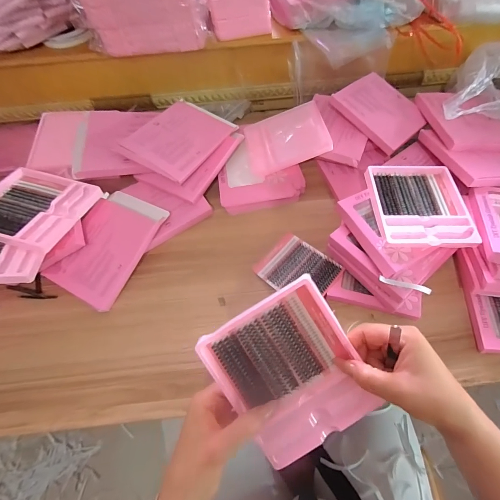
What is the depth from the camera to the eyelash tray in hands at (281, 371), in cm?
30.4
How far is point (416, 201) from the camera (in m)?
0.454
